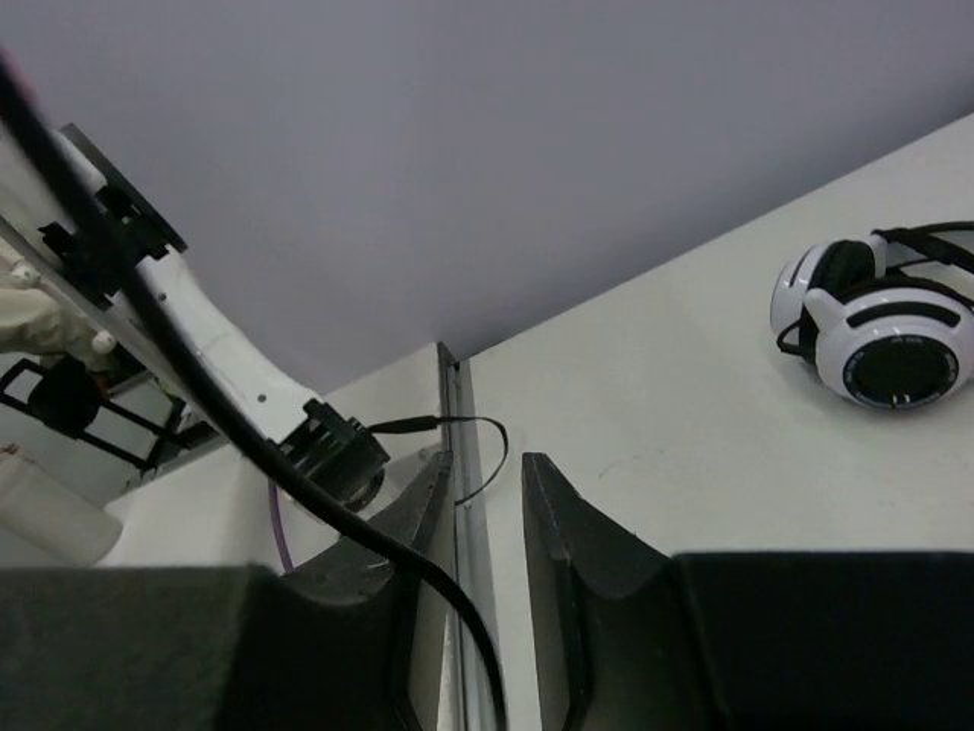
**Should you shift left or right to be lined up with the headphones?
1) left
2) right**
2

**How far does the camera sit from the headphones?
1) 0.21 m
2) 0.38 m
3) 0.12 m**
2

